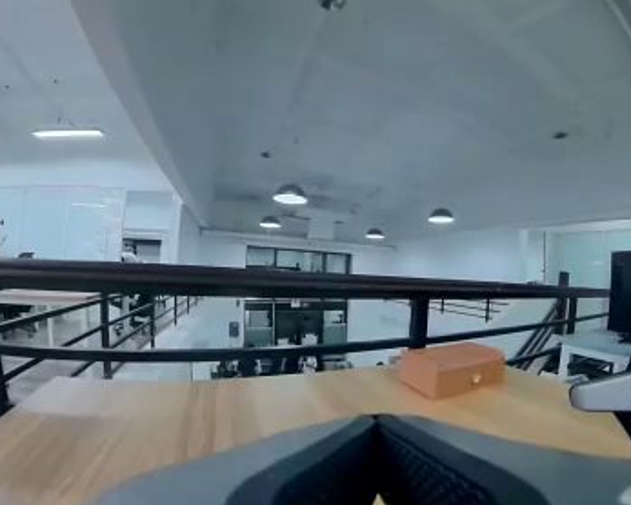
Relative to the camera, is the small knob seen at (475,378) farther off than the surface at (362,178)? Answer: No.
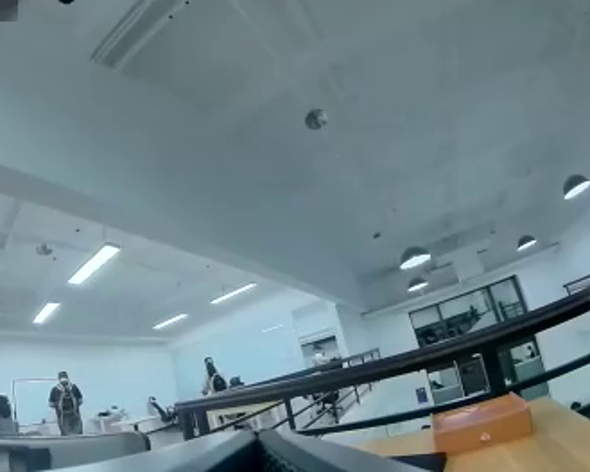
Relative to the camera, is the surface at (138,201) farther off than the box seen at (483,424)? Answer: Yes.
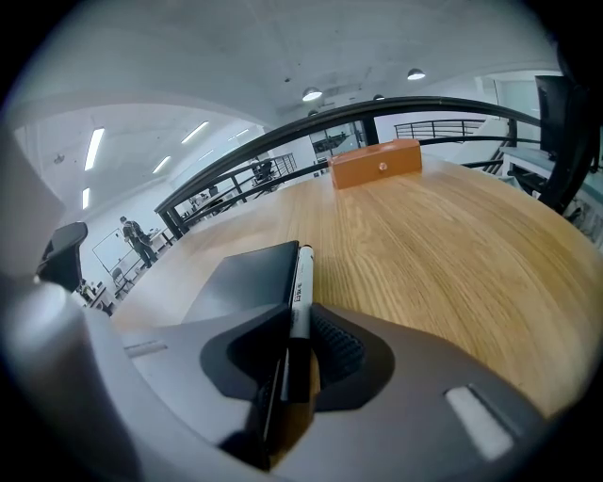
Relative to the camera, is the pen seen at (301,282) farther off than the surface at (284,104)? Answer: No.
